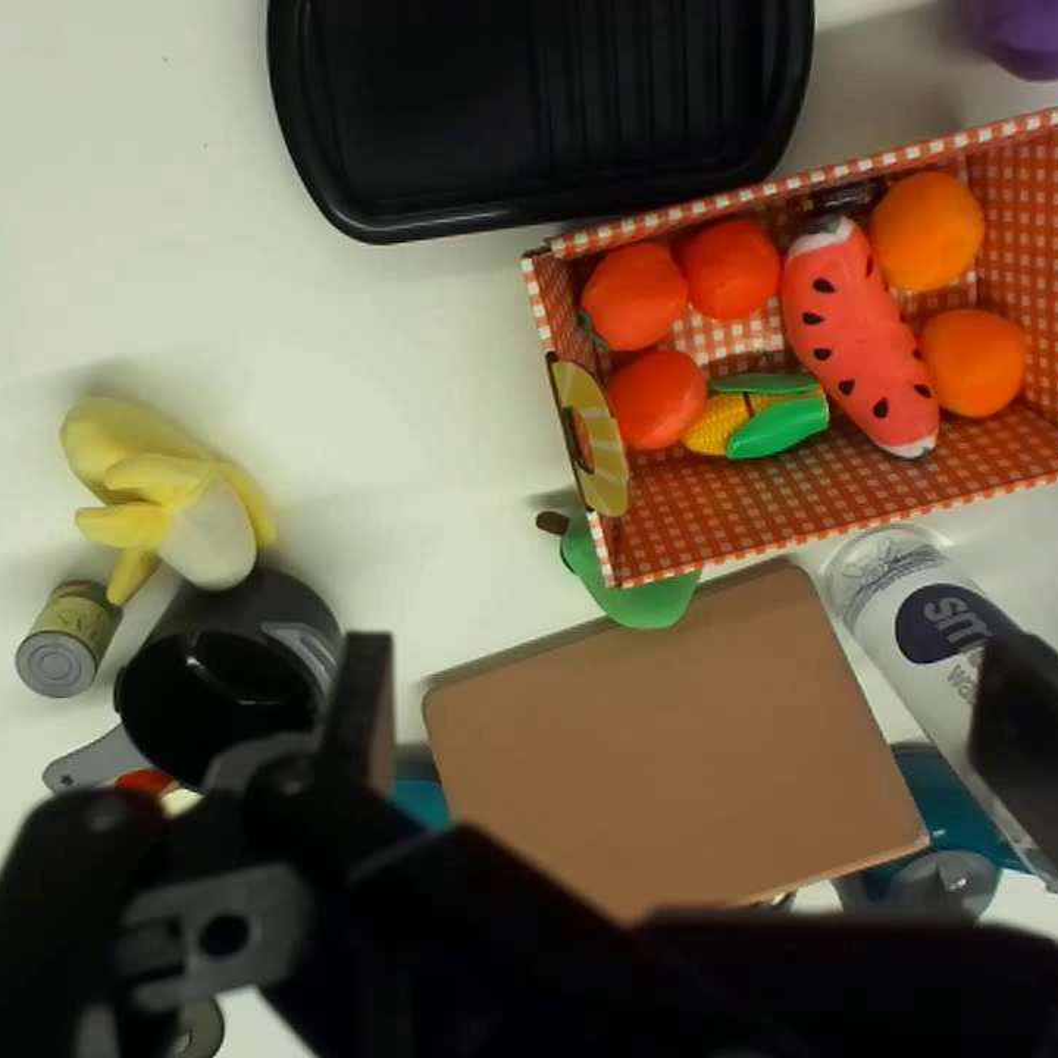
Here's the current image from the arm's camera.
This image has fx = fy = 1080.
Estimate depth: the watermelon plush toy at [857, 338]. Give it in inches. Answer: 22 inches.
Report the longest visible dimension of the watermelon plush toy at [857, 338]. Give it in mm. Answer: 135 millimeters.
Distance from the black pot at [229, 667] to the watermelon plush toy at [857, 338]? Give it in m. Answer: 0.40 meters.
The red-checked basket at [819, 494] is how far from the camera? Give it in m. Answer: 0.57 meters.
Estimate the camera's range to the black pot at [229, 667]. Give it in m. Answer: 0.66 meters.
